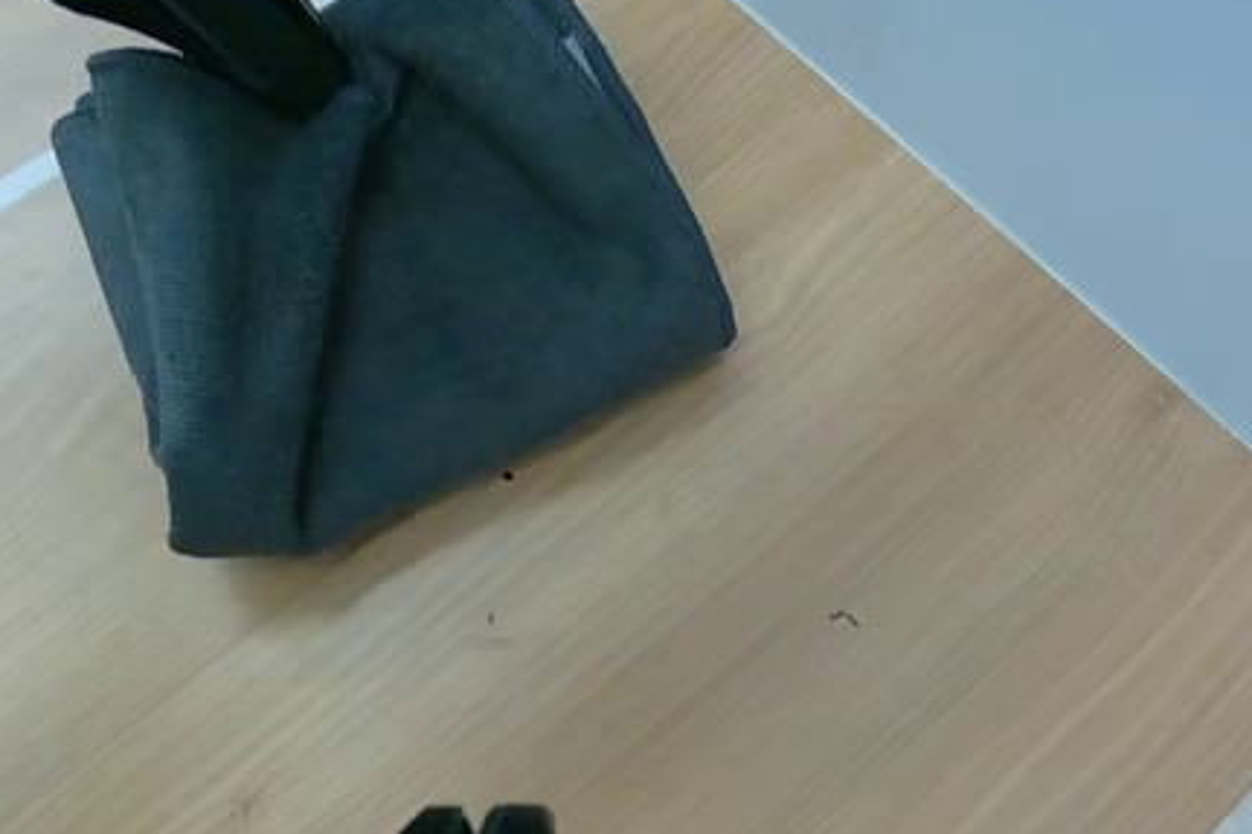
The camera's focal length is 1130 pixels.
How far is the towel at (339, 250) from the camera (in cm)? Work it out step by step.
Actual size ≈ 18.9 cm
Endpoints: (120, 339), (648, 126)
Size in pixels = √((648 − 120)² + (339 − 126)²) = 569 px
Distance = focal length × actual size / size in pixels = 1130 × 18.9 / 569 = 37.5 cm
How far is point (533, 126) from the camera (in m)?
0.368
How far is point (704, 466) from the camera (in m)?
0.378
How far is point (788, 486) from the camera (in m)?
0.376
